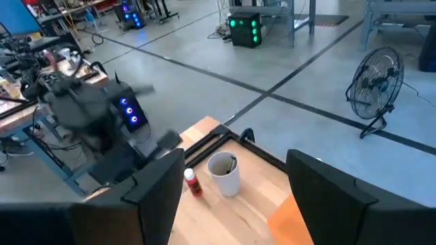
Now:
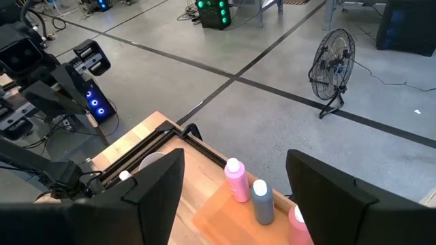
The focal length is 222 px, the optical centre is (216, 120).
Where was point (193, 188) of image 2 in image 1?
[257, 193]
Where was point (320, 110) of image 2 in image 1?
[361, 130]
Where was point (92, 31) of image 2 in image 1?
[127, 46]
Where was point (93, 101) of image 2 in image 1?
[128, 109]
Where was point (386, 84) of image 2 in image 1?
[435, 106]
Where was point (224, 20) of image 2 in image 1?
[255, 38]
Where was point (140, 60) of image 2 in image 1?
[172, 74]
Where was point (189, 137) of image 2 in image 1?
[247, 142]
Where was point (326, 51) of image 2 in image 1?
[367, 69]
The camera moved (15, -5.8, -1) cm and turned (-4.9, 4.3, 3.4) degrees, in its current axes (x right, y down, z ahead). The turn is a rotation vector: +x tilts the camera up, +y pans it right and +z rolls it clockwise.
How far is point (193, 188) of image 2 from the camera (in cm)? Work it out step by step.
Same point in image 1: (257, 193)
Lens distortion: small
With the camera's turn undone = (257, 193) rotated by (4.9, -4.3, -3.4) degrees = (243, 170)
Shift in x = 243 − 193 = 50 px
Pixels from centre = 243 − 216 = 27 px
Depth = (focal length × move right − pixels from centre × move ahead) ÷ shift = (222 × 15 − 27 × (-1)) ÷ 50 = (3330 − (-27)) ÷ 50 = 3357 ÷ 50 = 67.1 cm
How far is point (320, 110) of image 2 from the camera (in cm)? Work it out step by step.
Same point in image 1: (361, 130)
Lens distortion: small
With the camera's turn undone = (361, 130) rotated by (4.9, -4.3, -3.4) degrees = (338, 103)
Shift in x = 338 − 320 = 18 px
Pixels from centre = 338 − 216 = 122 px
Depth = (focal length × move right − pixels from centre × move ahead) ÷ shift = (222 × 15 − 122 × (-1)) ÷ 18 = (3330 − (-122)) ÷ 18 = 3452 ÷ 18 = 191.8 cm
